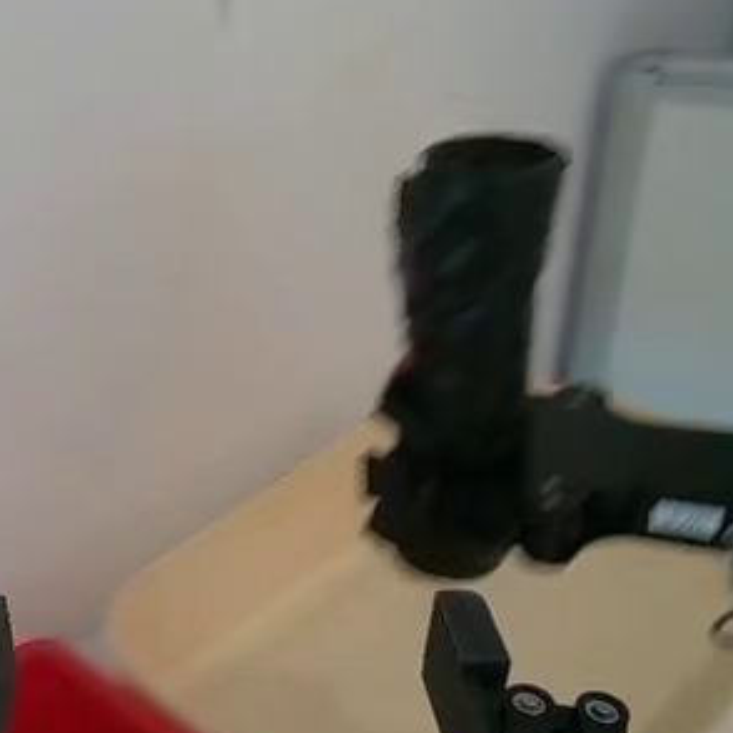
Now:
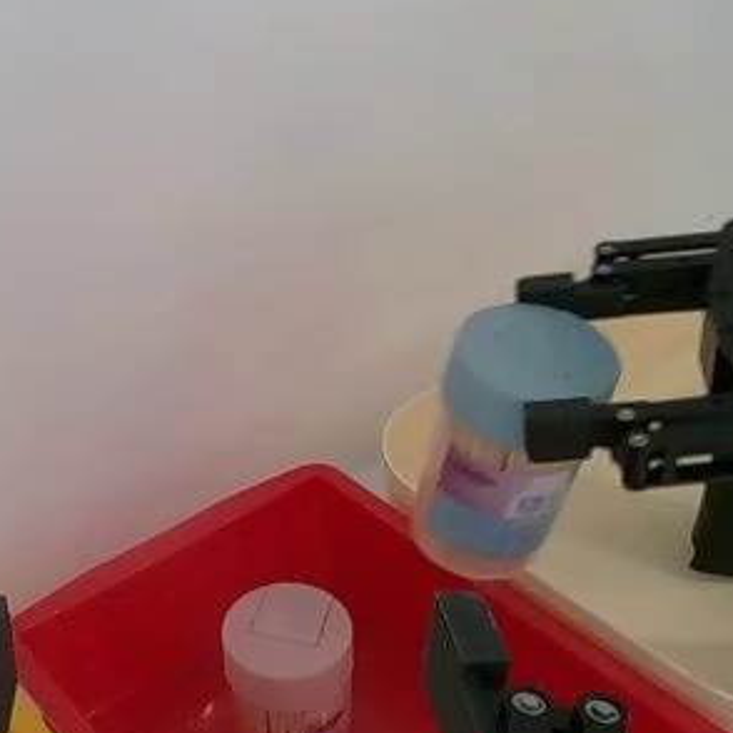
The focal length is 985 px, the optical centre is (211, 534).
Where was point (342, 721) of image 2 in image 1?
out of view
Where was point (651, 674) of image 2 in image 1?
out of view
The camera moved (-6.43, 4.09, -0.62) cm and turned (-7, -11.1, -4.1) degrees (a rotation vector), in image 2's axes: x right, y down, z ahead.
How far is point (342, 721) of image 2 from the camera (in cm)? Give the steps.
Same point in image 1: out of view, so can't triangulate
Depth by eye ≈ 39.8 cm
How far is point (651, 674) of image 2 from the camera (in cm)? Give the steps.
Same point in image 1: out of view, so can't triangulate
Depth by eye ≈ 36.0 cm
